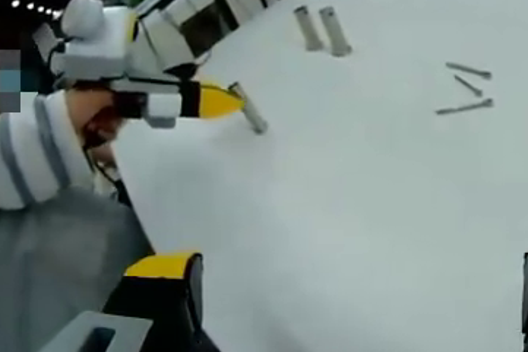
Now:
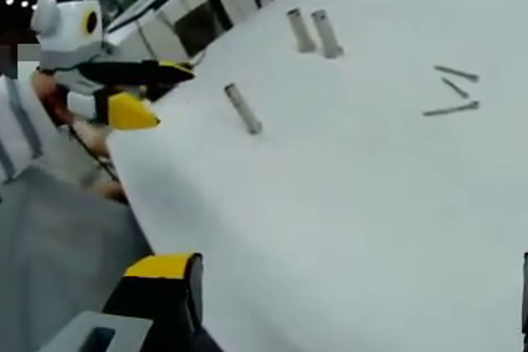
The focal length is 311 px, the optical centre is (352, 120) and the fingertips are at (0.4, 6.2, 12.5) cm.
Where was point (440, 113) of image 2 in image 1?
[452, 111]
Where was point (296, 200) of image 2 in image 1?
[301, 200]
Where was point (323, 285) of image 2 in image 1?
[328, 286]
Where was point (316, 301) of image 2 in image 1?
[320, 302]
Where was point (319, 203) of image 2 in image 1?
[326, 203]
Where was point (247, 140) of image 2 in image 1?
[253, 140]
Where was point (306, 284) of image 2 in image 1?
[310, 284]
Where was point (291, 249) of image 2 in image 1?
[296, 248]
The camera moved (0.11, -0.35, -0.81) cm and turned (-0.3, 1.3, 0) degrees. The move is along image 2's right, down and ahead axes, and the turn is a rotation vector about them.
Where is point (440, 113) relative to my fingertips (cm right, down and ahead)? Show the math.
Same point in image 1: (452, 111)
Lens distortion: small
Corrected for the turn = (452, 111) rotated by (0.3, -1.3, 0) degrees = (444, 109)
Shift in x = 444 - 440 = 4 px, too small to triangulate
Depth by eye ≈ 27.9 cm
Right of the camera ≈ 8.2 cm
Down from the camera ≈ -0.7 cm
Offset = (right, down, depth) - fingertips = (8.2, -0.7, 27.9) - (0.4, 6.2, 12.5) = (7.8, -6.9, 15.4) cm
Between the fingers? no
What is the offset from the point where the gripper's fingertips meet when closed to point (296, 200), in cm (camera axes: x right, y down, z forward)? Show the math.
Same point in image 1: (301, 200)
Lens distortion: small
Corrected for the turn = (301, 200) rotated by (0.3, -1.3, 0) degrees = (294, 199)
Shift in x = 294 - 296 = -2 px, too small to triangulate
Depth by eye ≈ 25.2 cm
Right of the camera ≈ -4.7 cm
Down from the camera ≈ 6.8 cm
Offset = (right, down, depth) - fingertips = (-4.7, 6.8, 25.2) - (0.4, 6.2, 12.5) = (-5.1, 0.6, 12.7) cm
Between the fingers? no
